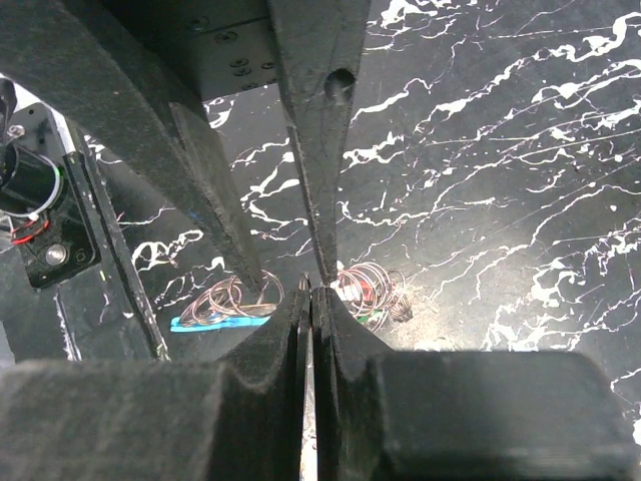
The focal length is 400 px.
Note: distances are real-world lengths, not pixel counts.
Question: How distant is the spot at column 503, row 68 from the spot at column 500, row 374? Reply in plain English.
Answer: Straight line: 0.429 m.

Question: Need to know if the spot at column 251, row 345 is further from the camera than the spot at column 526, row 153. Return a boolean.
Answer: False

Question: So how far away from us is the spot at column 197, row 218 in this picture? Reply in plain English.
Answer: Around 0.118 m.

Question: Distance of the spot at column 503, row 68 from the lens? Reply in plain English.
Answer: 0.384 m.

